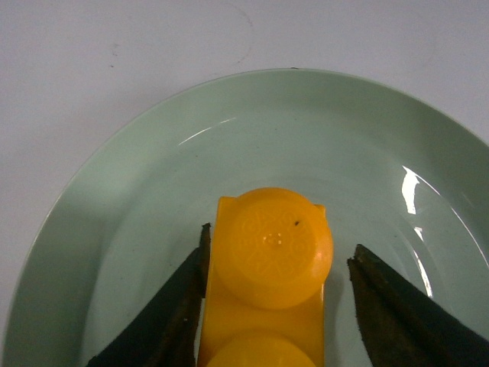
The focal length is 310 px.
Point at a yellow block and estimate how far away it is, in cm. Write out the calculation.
Pixel: (272, 248)
Opposite edges: (209, 274), (322, 284)
Apparent span = sqrt((322 - 209)^2 + (284 - 274)^2) = 113 px
Actual span: about 2.8 cm
Distance = focal length * actual span / apparent span = 310 * 2.8 / 113 = 7.7 cm
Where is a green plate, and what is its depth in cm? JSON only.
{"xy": [398, 173], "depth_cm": 12.7}
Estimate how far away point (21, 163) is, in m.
0.138
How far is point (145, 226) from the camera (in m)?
0.121
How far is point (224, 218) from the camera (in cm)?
7.6
